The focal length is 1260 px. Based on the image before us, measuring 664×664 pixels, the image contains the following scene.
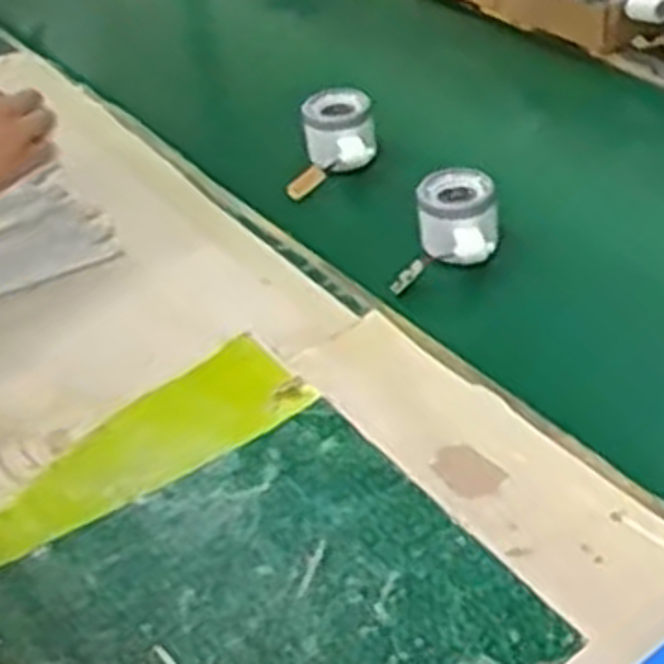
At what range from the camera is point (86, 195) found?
1.059 m

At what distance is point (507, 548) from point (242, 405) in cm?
21.1

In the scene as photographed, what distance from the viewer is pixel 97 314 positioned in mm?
946

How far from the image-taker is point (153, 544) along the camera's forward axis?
741 millimetres

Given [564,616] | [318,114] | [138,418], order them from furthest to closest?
1. [318,114]
2. [138,418]
3. [564,616]

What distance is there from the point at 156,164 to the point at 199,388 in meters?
0.315

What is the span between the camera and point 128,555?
2.415ft

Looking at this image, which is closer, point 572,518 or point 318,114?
point 572,518

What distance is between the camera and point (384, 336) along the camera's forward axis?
0.873m

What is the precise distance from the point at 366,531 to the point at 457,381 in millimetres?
134

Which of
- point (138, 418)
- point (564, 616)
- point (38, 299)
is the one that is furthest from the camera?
point (38, 299)

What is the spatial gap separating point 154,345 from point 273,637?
0.928ft

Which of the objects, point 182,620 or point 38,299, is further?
point 38,299

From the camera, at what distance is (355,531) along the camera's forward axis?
2.396 ft

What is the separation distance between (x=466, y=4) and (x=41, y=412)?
2.449 feet

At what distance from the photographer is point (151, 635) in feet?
2.272

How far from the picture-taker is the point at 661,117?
1.238 m

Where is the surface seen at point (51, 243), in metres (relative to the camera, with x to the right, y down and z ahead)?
(-0.216, -0.069, 1.006)

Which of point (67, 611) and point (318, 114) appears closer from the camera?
point (67, 611)

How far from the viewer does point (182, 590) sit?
2.340 feet

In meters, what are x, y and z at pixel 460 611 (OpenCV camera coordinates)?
(0.069, 0.147, 0.678)

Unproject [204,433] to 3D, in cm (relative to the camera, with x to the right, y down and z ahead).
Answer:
(-7.9, 6.2, 81.4)

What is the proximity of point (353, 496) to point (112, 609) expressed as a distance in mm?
146
